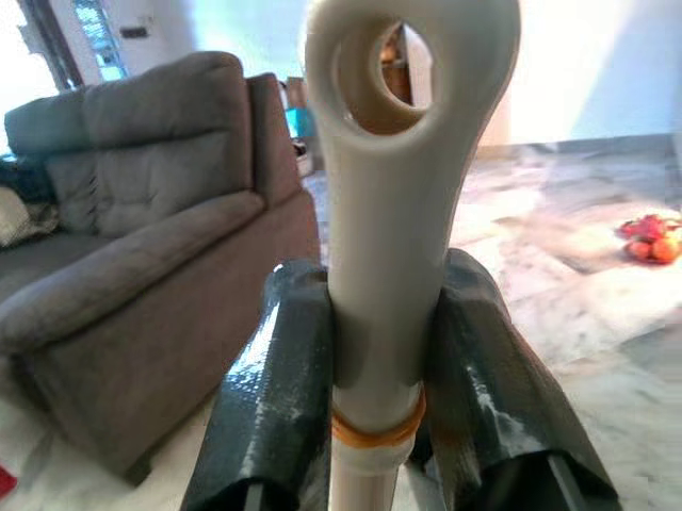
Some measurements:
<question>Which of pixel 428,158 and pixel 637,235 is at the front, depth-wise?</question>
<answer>pixel 428,158</answer>
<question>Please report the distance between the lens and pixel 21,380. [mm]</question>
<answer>964 mm</answer>
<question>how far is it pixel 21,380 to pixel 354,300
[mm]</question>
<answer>1175 mm</answer>
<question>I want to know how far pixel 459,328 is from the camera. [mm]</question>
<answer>70 mm</answer>
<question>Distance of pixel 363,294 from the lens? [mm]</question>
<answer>74 mm</answer>
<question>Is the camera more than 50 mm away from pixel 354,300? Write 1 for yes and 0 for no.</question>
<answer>1</answer>
